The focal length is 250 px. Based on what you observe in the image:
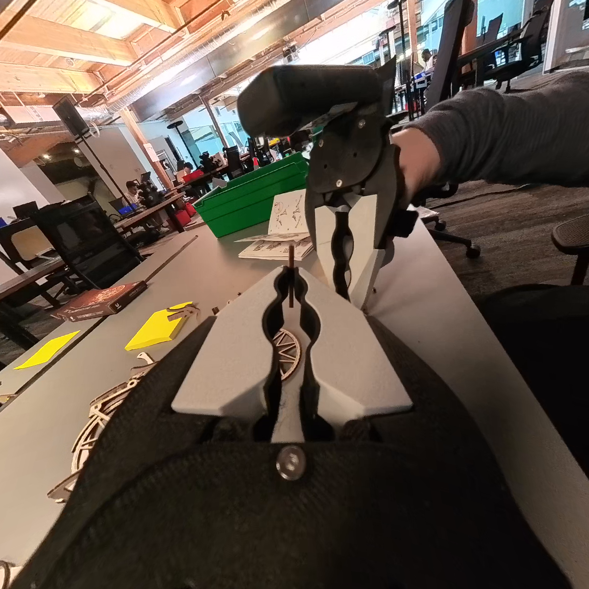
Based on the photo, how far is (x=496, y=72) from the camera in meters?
3.223

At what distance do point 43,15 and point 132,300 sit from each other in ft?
20.396

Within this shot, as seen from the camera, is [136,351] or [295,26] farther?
[295,26]

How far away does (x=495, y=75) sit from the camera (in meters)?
3.270

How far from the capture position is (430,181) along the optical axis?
0.224m

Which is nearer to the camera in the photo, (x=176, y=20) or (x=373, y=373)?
(x=373, y=373)

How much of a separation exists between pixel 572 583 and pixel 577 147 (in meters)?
0.294

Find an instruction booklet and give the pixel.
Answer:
(277, 245)

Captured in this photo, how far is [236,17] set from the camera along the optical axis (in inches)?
177.93

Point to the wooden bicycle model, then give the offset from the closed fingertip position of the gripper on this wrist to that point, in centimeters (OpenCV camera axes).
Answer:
[95,414], offset (-15.6, 10.9, 4.1)

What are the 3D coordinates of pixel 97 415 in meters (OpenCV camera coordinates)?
(-0.153, 0.095, 0.193)

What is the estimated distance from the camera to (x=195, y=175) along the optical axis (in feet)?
14.662

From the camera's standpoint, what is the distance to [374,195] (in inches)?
7.39

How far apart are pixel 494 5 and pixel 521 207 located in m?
5.761

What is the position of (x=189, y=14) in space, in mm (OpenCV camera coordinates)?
(-2042, -5446, 4802)

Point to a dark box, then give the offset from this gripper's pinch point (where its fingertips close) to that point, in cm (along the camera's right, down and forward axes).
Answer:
[98,302], offset (-40.8, 3.3, 36.3)

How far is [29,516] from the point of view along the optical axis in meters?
0.190

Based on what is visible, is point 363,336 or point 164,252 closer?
point 363,336

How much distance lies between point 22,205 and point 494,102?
5.128m

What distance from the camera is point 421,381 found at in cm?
7.1

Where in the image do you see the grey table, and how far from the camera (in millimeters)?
(414, 318), 209 millimeters
